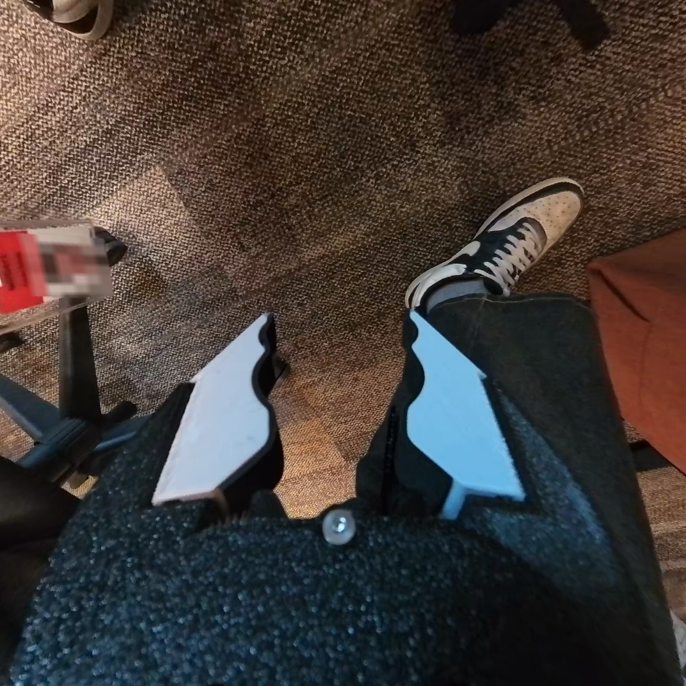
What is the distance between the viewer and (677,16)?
363 millimetres

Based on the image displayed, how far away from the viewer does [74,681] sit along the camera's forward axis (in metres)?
0.04

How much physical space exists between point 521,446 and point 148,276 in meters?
0.68

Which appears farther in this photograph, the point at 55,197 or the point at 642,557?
the point at 55,197

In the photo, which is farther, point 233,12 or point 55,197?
point 55,197

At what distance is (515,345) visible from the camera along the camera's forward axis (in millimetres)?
212

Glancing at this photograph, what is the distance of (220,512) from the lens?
0.207 ft

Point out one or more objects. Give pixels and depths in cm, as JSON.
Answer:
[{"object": "orange-brown seat", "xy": [646, 334], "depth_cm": 41.4}, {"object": "dark trouser leg", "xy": [538, 356], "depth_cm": 20.6}, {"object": "carpet", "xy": [334, 167], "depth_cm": 46.6}]

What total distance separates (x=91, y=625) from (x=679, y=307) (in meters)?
0.55

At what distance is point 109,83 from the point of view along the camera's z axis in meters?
0.44

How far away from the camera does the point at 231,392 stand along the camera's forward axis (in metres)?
0.09

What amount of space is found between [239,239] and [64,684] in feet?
1.85

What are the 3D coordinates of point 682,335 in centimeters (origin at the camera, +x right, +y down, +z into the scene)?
(42.1, -1.0, 35.7)

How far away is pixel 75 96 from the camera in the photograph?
0.45m

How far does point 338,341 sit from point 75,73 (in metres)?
0.59

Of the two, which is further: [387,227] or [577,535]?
[387,227]

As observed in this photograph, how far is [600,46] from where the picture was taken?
1.247 ft

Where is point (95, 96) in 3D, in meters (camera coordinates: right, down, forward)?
(-0.385, -0.384, 0.448)
